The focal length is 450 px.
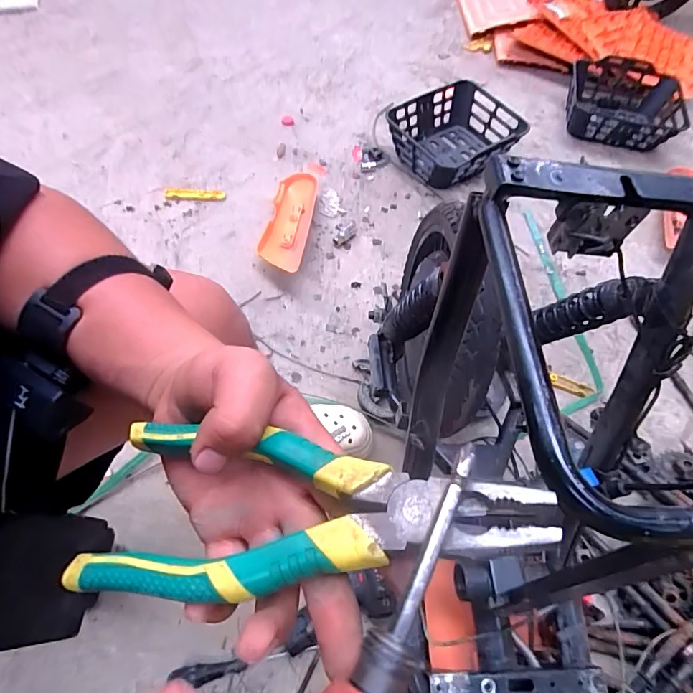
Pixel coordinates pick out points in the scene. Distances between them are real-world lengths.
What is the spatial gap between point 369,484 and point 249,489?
6.8 cm

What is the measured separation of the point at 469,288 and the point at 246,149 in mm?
993

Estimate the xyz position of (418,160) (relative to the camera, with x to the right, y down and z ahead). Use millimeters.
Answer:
(190, -490, 1181)

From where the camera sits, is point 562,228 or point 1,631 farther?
point 1,631

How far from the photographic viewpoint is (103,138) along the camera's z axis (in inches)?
47.28

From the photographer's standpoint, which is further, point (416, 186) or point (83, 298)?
point (416, 186)

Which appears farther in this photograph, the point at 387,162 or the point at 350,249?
the point at 387,162

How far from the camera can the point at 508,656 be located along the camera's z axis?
490 millimetres

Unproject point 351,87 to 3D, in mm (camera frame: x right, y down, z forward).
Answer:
(14, -788, 1367)

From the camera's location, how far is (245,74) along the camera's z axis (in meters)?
1.407

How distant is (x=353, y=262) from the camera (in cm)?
103.5

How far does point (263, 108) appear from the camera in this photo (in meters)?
1.212

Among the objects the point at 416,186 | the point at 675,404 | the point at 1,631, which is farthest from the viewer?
the point at 416,186

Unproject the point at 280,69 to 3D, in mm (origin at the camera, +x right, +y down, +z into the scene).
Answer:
(-209, -882, 1432)

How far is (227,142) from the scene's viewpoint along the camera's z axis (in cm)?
117.8

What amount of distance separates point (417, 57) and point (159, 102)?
890 mm

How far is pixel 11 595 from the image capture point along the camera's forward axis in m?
0.543

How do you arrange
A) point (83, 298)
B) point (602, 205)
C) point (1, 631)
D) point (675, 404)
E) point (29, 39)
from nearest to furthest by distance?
point (83, 298)
point (602, 205)
point (1, 631)
point (675, 404)
point (29, 39)

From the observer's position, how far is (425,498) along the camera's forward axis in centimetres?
17.3

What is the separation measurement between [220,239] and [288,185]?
0.211m

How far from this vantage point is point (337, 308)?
97.4cm

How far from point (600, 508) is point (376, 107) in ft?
4.539

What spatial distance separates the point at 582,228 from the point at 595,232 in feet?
0.040
